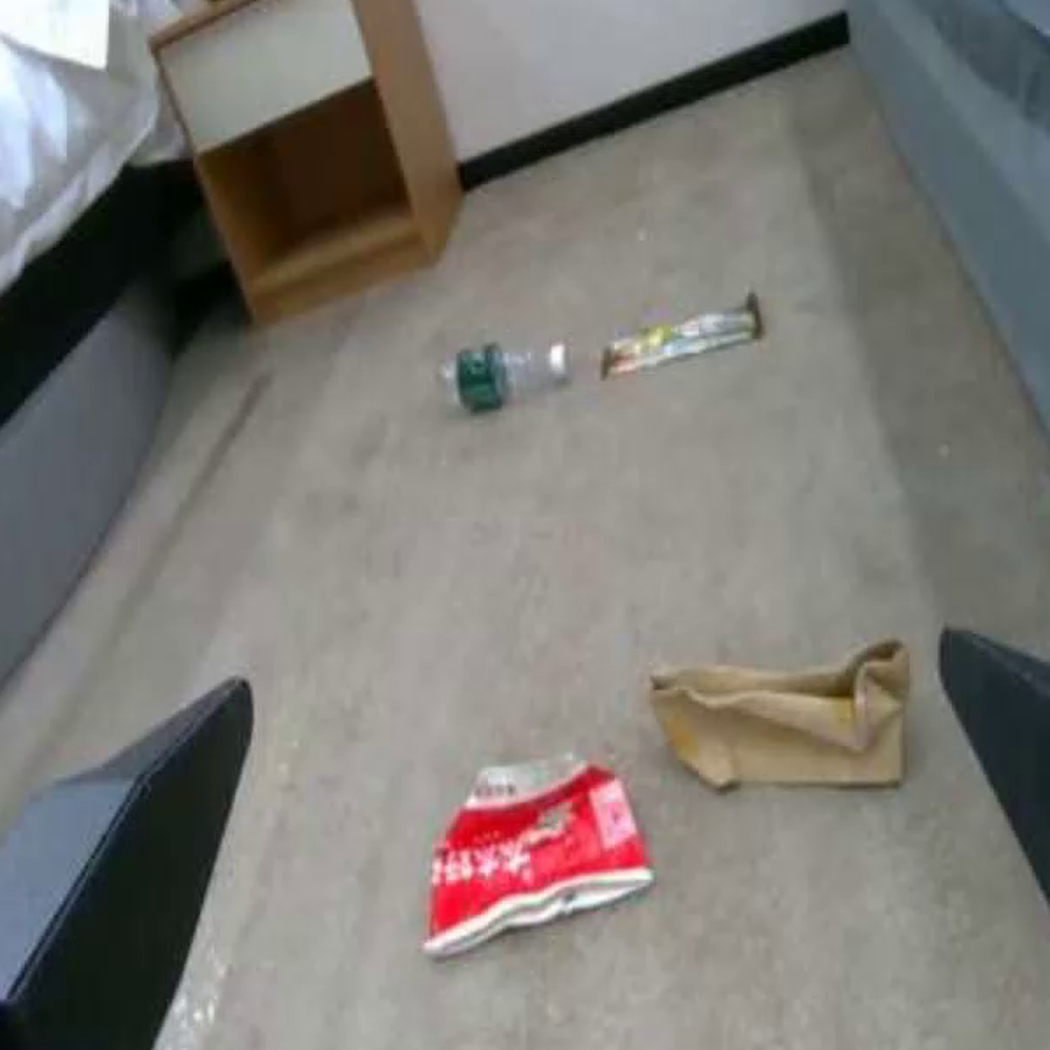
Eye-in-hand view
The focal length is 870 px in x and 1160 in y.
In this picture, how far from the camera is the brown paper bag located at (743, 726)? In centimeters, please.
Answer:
62.5 cm.
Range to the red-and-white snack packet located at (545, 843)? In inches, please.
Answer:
25.1 in.
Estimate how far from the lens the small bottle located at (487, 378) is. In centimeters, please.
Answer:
114.5 cm.
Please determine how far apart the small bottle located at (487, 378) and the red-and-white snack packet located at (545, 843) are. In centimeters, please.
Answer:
61.7 cm.
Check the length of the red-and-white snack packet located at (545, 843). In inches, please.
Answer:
6.0 in.
